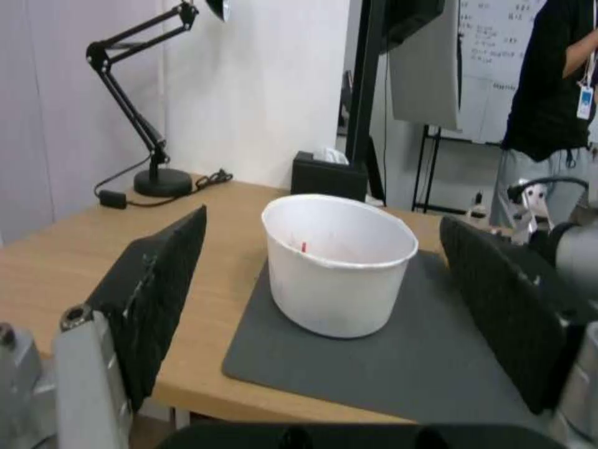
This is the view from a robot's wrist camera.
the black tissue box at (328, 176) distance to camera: 0.79 m
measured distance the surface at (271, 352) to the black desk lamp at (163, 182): 0.55 m
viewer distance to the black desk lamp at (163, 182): 0.78 m
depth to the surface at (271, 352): 0.38 m
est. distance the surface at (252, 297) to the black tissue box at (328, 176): 0.40 m
